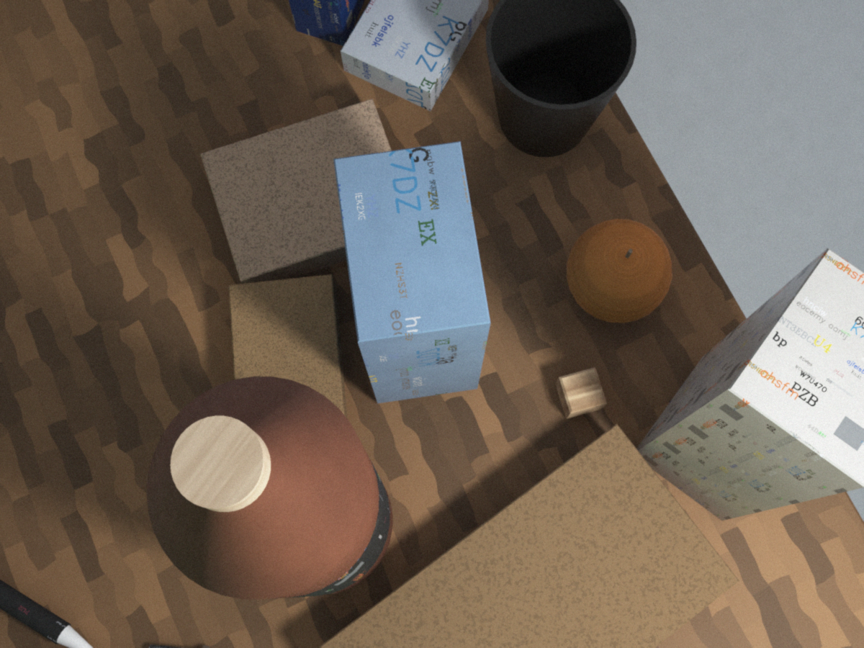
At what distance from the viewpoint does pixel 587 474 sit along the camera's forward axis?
605mm

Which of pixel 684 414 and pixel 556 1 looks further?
pixel 556 1

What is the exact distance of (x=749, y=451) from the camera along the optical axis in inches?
19.03

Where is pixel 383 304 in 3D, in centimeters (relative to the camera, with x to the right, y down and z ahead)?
(-2.3, -0.9, 49.5)

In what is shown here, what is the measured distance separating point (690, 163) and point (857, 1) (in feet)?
1.14

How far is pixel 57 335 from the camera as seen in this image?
2.187 ft

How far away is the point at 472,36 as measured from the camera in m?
0.72

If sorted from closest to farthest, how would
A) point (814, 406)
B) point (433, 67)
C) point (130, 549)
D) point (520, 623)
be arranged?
point (814, 406)
point (520, 623)
point (130, 549)
point (433, 67)

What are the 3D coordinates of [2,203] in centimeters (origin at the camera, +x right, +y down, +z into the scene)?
(-28.5, -8.0, 68.9)

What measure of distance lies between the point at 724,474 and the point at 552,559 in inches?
4.41

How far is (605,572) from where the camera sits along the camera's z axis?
59.1 cm

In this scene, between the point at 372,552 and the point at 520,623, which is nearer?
the point at 372,552

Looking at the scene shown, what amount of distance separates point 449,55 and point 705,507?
0.33 metres

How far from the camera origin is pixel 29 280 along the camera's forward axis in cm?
67.6

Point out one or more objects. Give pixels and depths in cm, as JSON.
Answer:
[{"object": "box", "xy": [289, 333], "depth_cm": 63.9}]

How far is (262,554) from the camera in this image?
1.236 ft

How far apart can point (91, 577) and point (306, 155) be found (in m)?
0.29

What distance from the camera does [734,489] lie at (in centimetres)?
55.6
